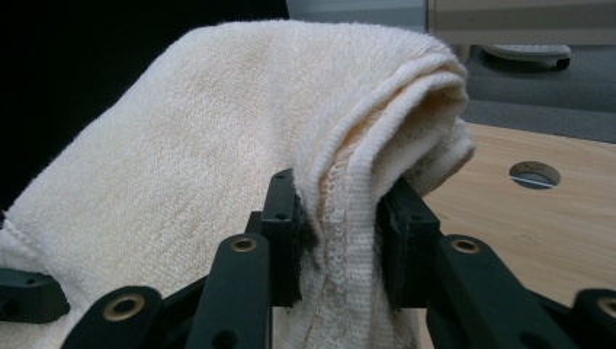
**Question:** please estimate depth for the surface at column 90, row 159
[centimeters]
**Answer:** Approximately 12.4 cm.

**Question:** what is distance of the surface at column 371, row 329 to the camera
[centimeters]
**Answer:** Approximately 7.5 cm.

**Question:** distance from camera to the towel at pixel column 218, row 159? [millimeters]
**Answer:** Approximately 114 mm.

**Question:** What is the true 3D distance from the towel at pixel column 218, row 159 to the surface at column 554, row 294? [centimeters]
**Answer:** Approximately 30.3 cm.

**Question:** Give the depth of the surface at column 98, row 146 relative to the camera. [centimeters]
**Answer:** Approximately 12.8 cm.

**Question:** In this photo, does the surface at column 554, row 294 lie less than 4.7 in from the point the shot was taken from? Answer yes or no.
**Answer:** No.

